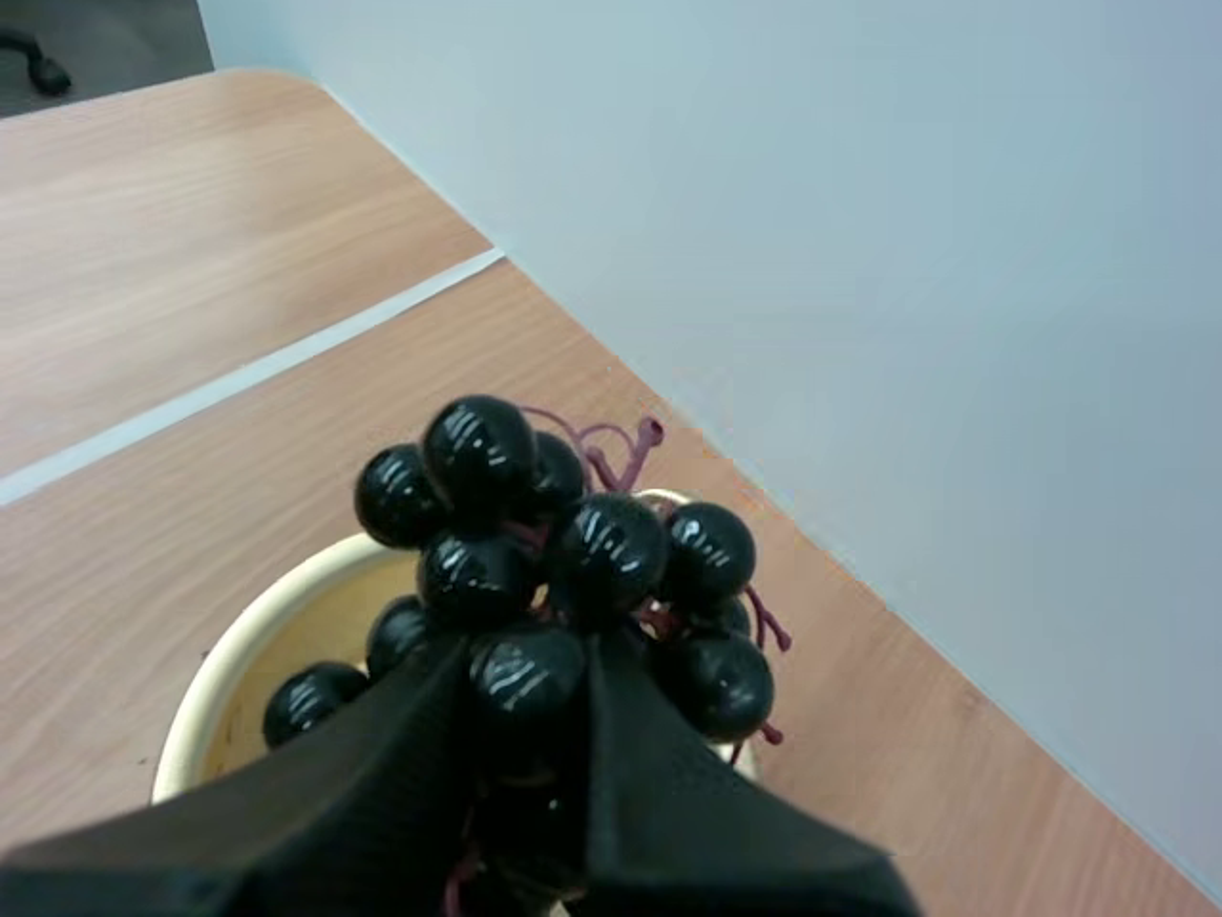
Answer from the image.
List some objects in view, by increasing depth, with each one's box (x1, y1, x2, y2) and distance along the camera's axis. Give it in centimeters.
1. cream bowl: [151, 535, 418, 802], 22.8 cm
2. black chair caster: [0, 27, 73, 97], 143.6 cm

